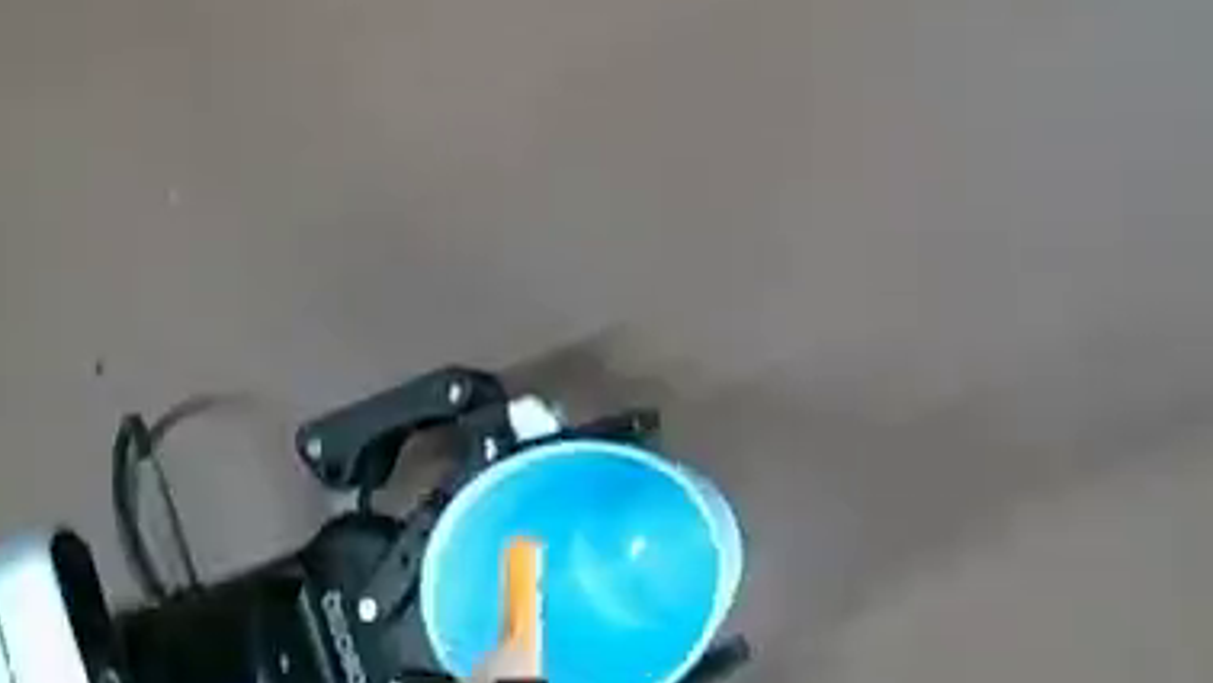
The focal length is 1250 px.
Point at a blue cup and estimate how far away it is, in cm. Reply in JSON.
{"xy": [636, 533], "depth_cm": 36.4}
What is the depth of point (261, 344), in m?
0.444
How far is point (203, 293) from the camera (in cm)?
45.3
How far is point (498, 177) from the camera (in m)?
0.417
